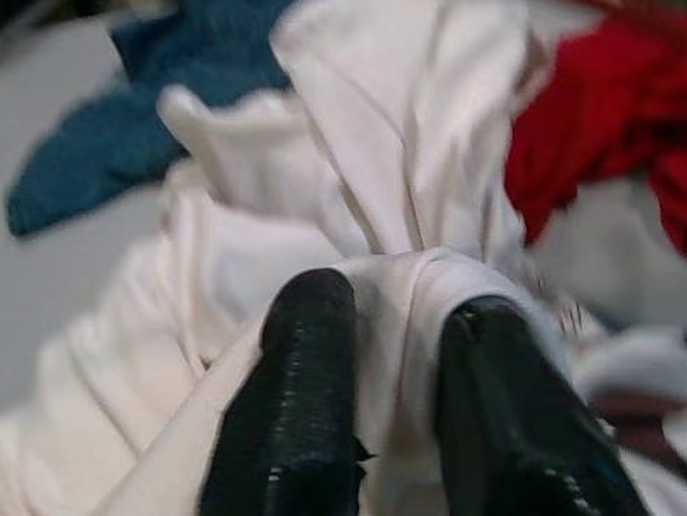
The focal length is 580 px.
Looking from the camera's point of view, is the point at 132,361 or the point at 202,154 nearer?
the point at 132,361

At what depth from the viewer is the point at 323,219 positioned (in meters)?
0.265

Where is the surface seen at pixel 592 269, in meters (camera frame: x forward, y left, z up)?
(0.296, -0.128, -0.006)

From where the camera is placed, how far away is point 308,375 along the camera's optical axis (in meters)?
0.067

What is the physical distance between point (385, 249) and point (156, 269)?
0.342ft

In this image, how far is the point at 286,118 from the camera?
291mm

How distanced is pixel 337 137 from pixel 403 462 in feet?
0.641

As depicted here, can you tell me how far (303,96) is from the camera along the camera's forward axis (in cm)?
28.9

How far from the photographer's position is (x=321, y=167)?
27.0 cm

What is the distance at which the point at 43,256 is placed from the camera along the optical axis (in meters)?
0.416

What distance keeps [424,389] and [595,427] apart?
0.027 m

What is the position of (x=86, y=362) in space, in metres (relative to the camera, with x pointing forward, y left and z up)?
(0.235, 0.106, -0.043)

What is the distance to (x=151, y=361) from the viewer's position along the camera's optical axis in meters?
0.223

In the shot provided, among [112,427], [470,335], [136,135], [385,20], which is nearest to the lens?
[470,335]

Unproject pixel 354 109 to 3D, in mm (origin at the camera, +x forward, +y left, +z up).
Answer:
(273, -5, 70)

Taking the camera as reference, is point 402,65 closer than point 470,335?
No

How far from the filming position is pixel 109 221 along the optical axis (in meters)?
0.427

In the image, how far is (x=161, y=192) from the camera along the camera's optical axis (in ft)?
1.417

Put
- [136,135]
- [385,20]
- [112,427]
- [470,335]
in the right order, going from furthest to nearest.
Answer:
[136,135] → [385,20] → [112,427] → [470,335]

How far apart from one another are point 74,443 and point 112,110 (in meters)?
0.356

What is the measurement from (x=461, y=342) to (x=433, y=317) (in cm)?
1.1

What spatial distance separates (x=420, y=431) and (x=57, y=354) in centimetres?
21.9
